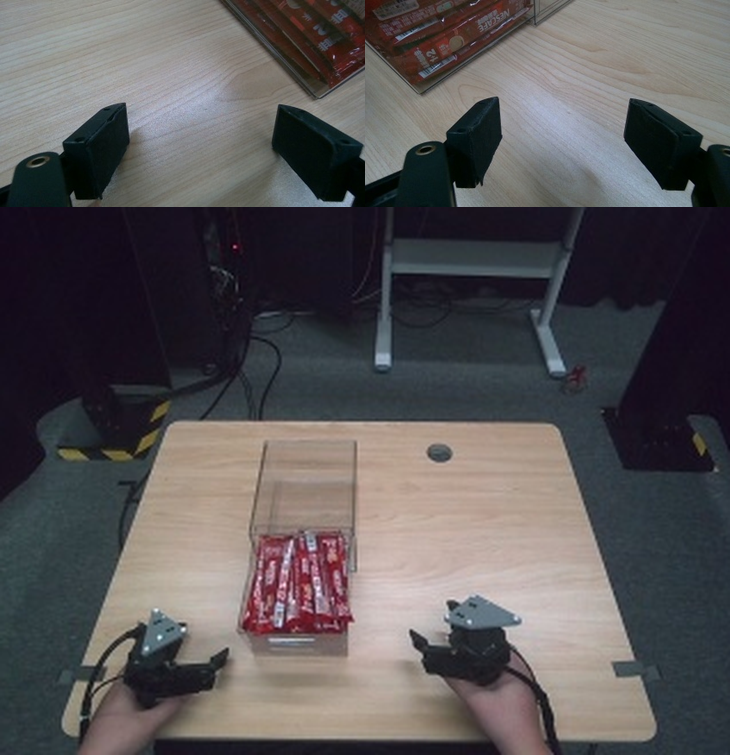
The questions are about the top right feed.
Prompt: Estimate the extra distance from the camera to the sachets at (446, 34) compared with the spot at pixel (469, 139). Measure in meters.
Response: The sachets at (446, 34) are 0.085 metres farther back.

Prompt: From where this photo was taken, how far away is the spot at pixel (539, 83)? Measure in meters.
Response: Maybe 0.172 metres.

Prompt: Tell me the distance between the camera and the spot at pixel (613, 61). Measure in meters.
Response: Its depth is about 0.190 metres.

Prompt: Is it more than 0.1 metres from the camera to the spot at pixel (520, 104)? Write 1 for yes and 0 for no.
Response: 1

